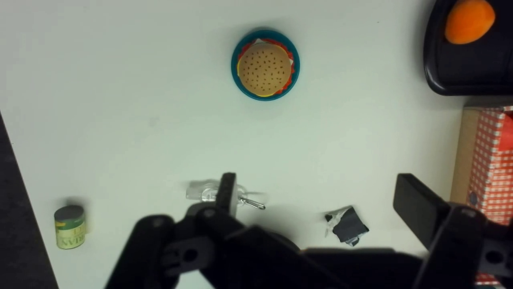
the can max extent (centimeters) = 7
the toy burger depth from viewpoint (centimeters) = 36
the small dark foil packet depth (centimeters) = 52
